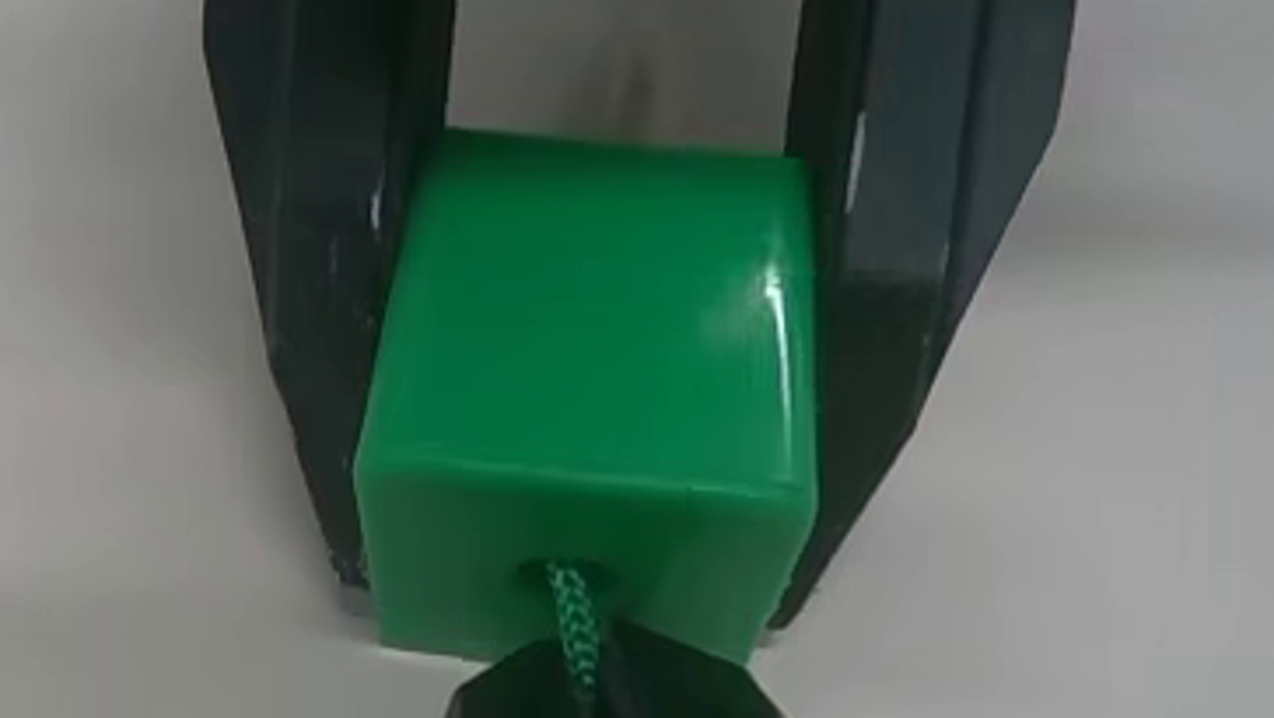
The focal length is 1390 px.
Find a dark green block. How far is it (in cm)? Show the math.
Position in the image: (596, 394)
Edge pixels: (369, 395), (813, 395)
Span in the image = 813 - 369 = 444 px
Actual span: about 2.9 cm
Depth = focal length * actual span / span in the image = 1390 * 2.9 / 444 = 9.1 cm
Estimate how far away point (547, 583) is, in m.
0.096
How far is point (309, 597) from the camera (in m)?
0.114
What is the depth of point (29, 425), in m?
0.122
